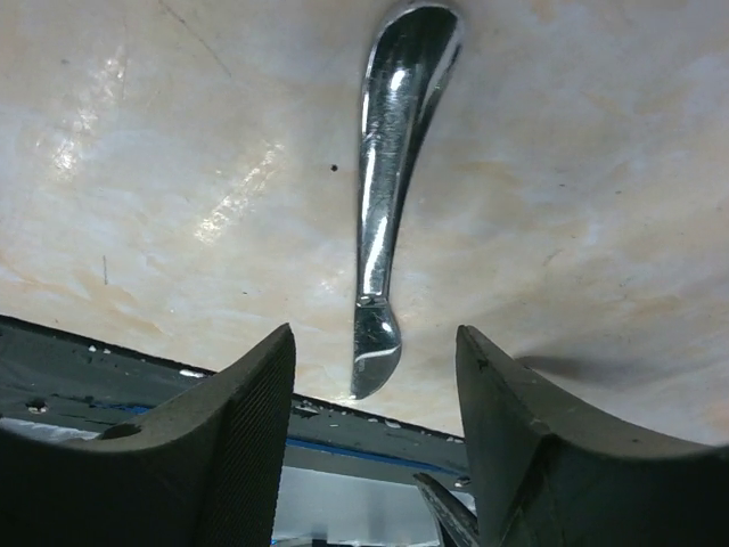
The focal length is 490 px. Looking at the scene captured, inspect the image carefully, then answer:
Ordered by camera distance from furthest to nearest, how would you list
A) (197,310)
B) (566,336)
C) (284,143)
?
(566,336) → (197,310) → (284,143)

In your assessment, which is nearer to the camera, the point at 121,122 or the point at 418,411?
the point at 121,122

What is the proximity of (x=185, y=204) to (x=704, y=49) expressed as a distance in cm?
13.9

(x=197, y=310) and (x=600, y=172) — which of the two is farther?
(x=197, y=310)

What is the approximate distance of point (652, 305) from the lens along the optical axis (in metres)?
0.203

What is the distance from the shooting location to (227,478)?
3.28 inches

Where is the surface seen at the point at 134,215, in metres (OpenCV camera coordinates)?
(-0.070, -0.018, 0.152)

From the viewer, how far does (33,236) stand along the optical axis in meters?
0.159

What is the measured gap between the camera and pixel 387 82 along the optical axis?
0.112 metres

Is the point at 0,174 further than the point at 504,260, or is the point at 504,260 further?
the point at 504,260

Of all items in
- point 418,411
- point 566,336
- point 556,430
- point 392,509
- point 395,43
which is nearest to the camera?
point 556,430

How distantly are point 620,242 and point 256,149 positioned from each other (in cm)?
12.3

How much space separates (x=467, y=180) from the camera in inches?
5.54

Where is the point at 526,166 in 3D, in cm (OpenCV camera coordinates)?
(4.5, -3.0, 13.6)

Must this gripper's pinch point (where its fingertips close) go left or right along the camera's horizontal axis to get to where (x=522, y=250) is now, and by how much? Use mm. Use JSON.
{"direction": "right", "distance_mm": 51}

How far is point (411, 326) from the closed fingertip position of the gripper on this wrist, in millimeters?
68

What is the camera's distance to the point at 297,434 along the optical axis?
0.341 metres

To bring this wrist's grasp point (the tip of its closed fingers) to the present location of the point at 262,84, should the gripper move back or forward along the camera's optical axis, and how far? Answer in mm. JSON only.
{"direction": "back", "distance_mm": 35}

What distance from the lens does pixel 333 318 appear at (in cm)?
20.8

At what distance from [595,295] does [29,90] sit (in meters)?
0.196

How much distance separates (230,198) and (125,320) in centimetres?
9.5

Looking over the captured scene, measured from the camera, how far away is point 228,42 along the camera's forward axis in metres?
0.105

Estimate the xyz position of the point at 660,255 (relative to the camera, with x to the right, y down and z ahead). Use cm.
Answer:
(10.6, -0.6, 17.3)

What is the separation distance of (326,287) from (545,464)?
12.6 cm

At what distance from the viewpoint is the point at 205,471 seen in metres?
0.073

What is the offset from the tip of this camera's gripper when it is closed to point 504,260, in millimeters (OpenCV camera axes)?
(46, -24, 25)

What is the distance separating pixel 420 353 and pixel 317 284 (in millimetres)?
78
